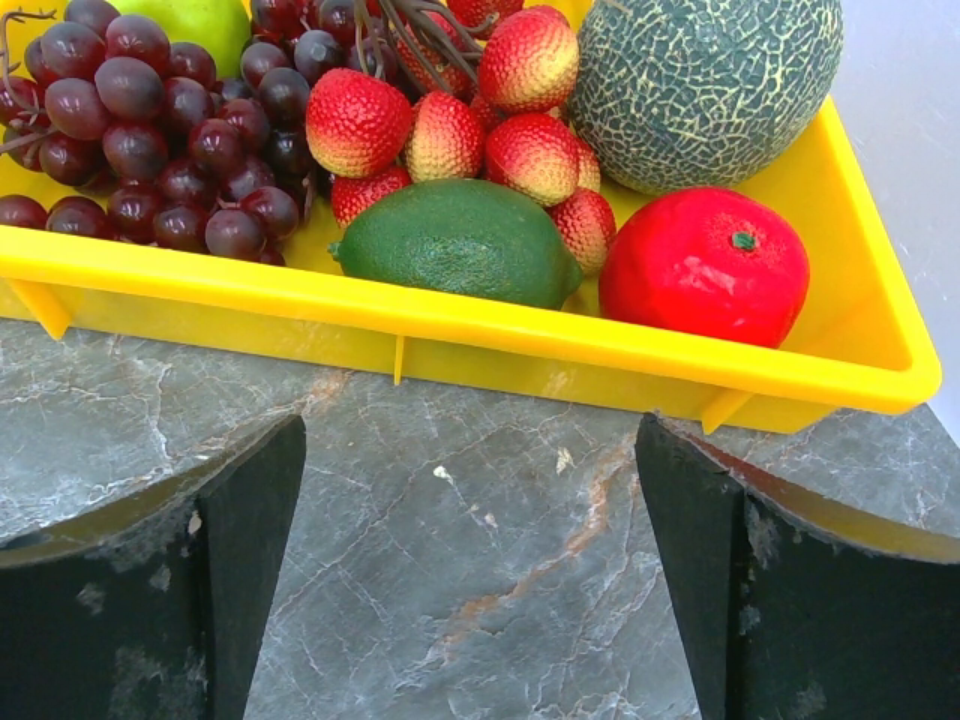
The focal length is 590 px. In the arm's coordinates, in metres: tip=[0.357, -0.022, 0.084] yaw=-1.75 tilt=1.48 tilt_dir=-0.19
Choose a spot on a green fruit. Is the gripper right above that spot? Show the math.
Green fruit: pixel (458, 236)
Where the gripper would land: (440, 526)
Gap right in the picture ≈ -0.002 m
Gap up in the picture ≈ 0.078 m
Picture right, in the arm's axes = (cos(yaw), sin(yaw)) = (cos(-1.75), sin(-1.75)) = (-0.178, -0.984)
Picture up, in the arm's axes = (-sin(yaw), cos(yaw)) = (0.984, -0.178)
Move = gap right × picture right + gap up × picture up = -0.002 × (-0.178, -0.984) + 0.078 × (0.984, -0.178) = (0.077, -0.012) m
Goal = tip + move = (0.357, -0.022) + (0.077, -0.012) = (0.434, -0.034) m
Distance to move = √(0.077² + (-0.012)²) = 0.078 m
Lined up (within 0.02 m)? 0.078 ≥ 0.02, so no
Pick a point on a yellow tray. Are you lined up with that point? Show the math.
Yellow tray: pixel (858, 351)
Where the gripper would land: (440, 526)
Gap right in the picture ≈ 0.154 m
Gap up in the picture ≈ 0.056 m
Picture right, in the arm's axes = (cos(yaw), sin(yaw)) = (cos(-1.75), sin(-1.75)) = (-0.178, -0.984)
Picture up, in the arm's axes = (-sin(yaw), cos(yaw)) = (0.984, -0.178)
Move = gap right × picture right + gap up × picture up = 0.154 × (-0.178, -0.984) + 0.056 × (0.984, -0.178) = (0.028, -0.162) m
Goal = tip + move = (0.357, -0.022) + (0.028, -0.162) = (0.385, -0.184) m
Distance to move = √(0.028² + (-0.162)²) = 0.164 m
Lined up (within 0.02 m)? 0.164 ≥ 0.02, so no
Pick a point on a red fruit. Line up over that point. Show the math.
Red fruit: pixel (357, 116)
Where the gripper would land: (440, 526)
Gap right in the picture ≈ -0.041 m
Gap up in the picture ≈ 0.123 m
Picture right, in the arm's axes = (cos(yaw), sin(yaw)) = (cos(-1.75), sin(-1.75)) = (-0.178, -0.984)
Picture up, in the arm's axes = (-sin(yaw), cos(yaw)) = (0.984, -0.178)
Move = gap right × picture right + gap up × picture up = -0.041 × (-0.178, -0.984) + 0.123 × (0.984, -0.178) = (0.128, 0.018) m
Goal = tip + move = (0.357, -0.022) + (0.128, 0.018) = (0.485, -0.004) m
Distance to move = √(0.128² + 0.018²) = 0.129 m
Lined up to begin with (within 0.02 m)? 0.129 ≥ 0.02, so no
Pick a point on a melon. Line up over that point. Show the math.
Melon: pixel (695, 90)
Where the gripper would land: (440, 526)
Gap right in the picture ≈ 0.089 m
Gap up in the picture ≈ 0.147 m
Picture right, in the arm's axes = (cos(yaw), sin(yaw)) = (cos(-1.75), sin(-1.75)) = (-0.178, -0.984)
Picture up, in the arm's axes = (-sin(yaw), cos(yaw)) = (0.984, -0.178)
Move = gap right × picture right + gap up × picture up = 0.089 × (-0.178, -0.984) + 0.147 × (0.984, -0.178) = (0.129, -0.114) m
Goal = tip + move = (0.357, -0.022) + (0.129, -0.114) = (0.486, -0.136) m
Distance to move = √(0.129² + (-0.114)²) = 0.172 m
Lined up to begin with (within 0.02 m)? 0.172 ≥ 0.02, so no
